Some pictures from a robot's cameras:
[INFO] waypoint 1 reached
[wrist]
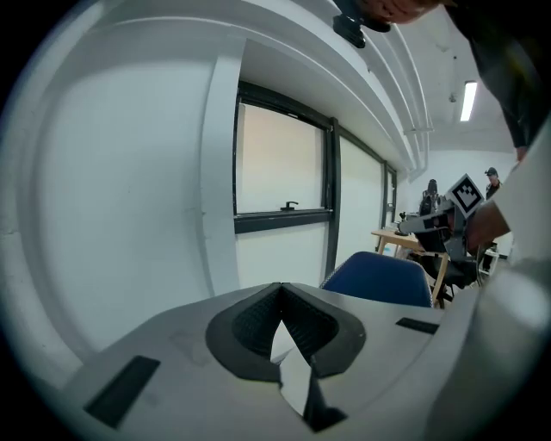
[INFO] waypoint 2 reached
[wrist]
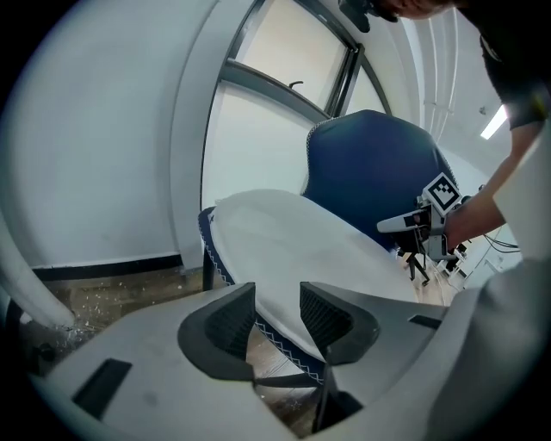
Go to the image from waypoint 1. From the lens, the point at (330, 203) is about 41.8 inches away.
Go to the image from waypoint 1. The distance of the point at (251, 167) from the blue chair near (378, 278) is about 33.0 inches.
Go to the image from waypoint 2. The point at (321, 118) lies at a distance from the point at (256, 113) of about 19.4 inches.
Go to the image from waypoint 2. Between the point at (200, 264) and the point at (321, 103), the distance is 52.7 inches.
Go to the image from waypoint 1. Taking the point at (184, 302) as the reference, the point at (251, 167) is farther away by 16.5 inches.
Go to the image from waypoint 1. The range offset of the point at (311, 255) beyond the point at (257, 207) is 10.5 inches.
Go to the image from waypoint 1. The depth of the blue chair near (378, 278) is 15.0 inches.
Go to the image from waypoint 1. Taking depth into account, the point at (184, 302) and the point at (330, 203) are 44.6 inches apart.
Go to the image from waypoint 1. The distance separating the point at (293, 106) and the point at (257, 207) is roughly 29.0 inches.
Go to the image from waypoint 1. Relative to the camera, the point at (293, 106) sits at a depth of 28.0 inches.
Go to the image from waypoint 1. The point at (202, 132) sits 11.8 inches from the camera.
